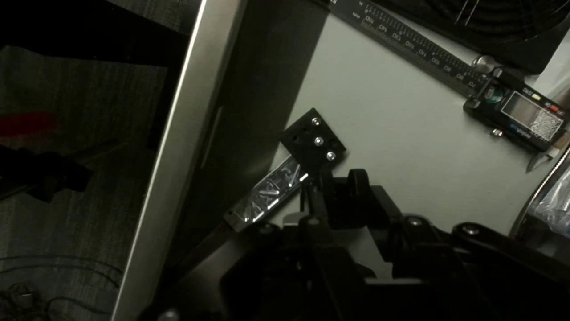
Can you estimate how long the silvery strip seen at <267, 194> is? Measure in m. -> ~0.063 m
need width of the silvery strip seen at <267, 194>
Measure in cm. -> ~2.1 cm
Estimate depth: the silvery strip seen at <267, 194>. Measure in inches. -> ~8.8 in
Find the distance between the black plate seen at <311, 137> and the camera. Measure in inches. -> ~8.3 in
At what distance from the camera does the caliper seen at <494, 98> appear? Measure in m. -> ~0.209 m
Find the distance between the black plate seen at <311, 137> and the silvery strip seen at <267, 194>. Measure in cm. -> ~5.0 cm
